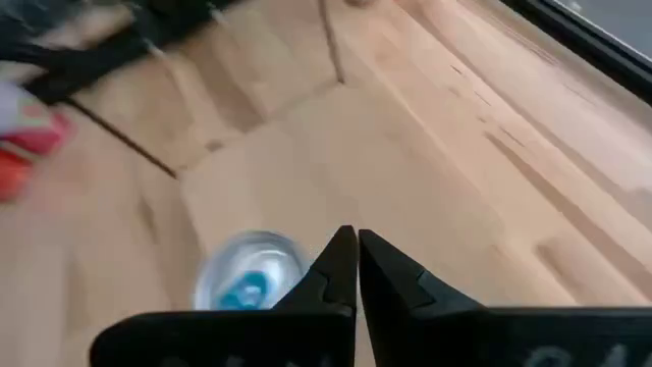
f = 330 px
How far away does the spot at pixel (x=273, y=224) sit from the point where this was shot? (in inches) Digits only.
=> 11.7
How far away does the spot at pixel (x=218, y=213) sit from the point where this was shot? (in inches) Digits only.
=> 12.3
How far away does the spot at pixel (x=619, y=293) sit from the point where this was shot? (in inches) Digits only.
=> 10.2
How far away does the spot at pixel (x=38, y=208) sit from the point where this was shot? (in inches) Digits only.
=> 16.5
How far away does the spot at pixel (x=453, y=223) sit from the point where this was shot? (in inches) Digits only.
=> 12.1
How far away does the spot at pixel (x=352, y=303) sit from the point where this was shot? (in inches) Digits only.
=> 2.4
